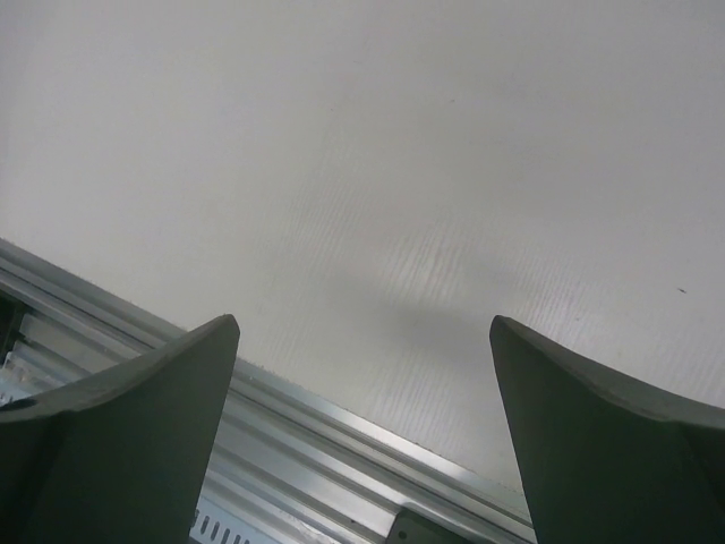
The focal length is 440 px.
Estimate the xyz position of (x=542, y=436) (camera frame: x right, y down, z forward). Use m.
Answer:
(0.044, 0.039, 0.107)

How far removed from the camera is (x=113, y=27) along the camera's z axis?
16.55 inches

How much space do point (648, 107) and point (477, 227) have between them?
0.143 m

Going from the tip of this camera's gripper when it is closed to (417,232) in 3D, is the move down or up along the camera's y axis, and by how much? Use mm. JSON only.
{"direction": "up", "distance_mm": 53}

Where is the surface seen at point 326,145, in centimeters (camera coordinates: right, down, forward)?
(-3.1, -10.9, 36.5)

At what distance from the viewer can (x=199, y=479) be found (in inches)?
4.71

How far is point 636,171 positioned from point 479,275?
5.12 inches

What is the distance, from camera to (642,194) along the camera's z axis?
308mm

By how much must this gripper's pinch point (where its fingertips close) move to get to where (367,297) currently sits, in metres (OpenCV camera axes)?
(0.004, -0.002, 0.205)

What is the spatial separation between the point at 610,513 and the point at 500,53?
337mm

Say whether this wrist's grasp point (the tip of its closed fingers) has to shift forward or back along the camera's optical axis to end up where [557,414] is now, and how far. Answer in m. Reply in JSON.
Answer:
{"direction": "back", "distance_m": 0.051}

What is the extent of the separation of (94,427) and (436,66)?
347mm

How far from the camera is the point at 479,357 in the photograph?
333mm

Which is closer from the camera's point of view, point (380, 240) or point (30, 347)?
point (380, 240)

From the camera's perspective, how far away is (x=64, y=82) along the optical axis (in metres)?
0.434

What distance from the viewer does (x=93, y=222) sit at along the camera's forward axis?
0.422 meters

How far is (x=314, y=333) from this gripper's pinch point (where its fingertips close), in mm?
221

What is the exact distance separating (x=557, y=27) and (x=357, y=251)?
22.3 centimetres

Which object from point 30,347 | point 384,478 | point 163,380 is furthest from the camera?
point 30,347

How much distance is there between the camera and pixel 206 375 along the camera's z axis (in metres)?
0.123

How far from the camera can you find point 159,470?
3.79 inches

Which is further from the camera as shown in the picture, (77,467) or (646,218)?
(646,218)

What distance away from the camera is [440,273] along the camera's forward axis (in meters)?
0.341

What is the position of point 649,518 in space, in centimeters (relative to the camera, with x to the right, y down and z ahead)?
(4.5, 3.8, 6.9)

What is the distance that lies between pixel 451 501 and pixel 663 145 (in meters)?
0.301

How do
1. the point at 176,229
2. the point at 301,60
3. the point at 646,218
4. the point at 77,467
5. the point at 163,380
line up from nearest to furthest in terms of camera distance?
the point at 77,467, the point at 163,380, the point at 646,218, the point at 301,60, the point at 176,229
